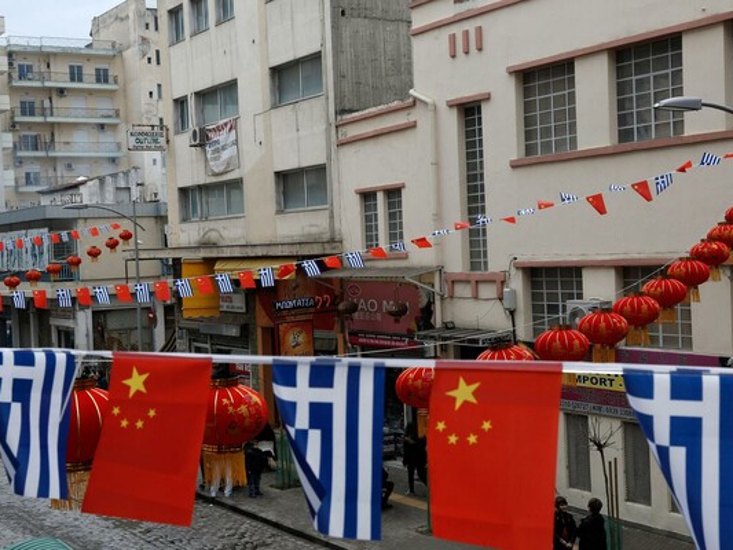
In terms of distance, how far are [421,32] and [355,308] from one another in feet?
24.9

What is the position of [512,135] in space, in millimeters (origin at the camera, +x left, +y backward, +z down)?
(-3058, -21267, -2928)

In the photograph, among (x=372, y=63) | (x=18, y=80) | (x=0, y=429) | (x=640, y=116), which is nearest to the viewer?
(x=0, y=429)

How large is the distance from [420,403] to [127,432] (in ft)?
18.1

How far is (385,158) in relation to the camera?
2526 centimetres

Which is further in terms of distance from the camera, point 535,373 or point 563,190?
point 563,190

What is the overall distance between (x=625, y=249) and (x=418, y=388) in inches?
275

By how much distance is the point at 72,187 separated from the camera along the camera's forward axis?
2231 inches

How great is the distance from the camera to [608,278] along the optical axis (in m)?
19.4

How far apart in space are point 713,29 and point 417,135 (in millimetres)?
8366

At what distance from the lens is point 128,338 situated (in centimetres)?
4674

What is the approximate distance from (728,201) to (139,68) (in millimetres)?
58739

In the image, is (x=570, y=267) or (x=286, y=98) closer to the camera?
(x=570, y=267)

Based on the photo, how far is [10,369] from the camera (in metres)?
10.1

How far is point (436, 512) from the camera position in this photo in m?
7.77

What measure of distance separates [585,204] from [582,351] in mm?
7970

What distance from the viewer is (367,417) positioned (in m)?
8.23

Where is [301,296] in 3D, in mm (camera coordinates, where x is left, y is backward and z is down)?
(1838, -28895, 606)

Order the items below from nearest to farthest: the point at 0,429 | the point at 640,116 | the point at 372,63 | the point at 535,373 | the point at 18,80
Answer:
the point at 535,373 < the point at 0,429 < the point at 640,116 < the point at 372,63 < the point at 18,80

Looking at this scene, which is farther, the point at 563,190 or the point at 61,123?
the point at 61,123

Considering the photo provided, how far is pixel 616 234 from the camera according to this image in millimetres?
19203

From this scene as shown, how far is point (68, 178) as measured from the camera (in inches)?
2826

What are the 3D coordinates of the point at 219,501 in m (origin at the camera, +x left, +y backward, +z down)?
(3.31, -22.86, 5.09)
